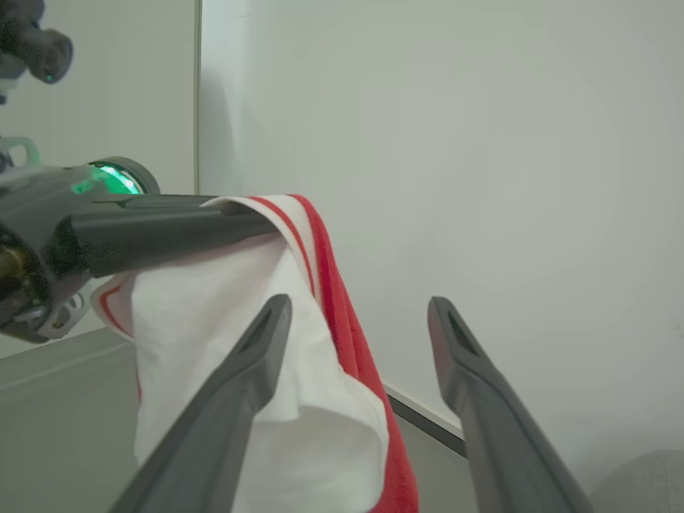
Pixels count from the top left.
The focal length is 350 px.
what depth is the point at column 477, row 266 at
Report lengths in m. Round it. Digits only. 0.64
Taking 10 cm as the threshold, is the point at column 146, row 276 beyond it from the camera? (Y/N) Y
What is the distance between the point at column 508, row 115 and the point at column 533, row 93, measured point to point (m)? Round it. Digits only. 0.05
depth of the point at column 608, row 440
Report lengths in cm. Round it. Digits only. 53
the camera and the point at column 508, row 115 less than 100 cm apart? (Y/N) Y
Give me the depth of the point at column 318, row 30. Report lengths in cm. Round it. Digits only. 80
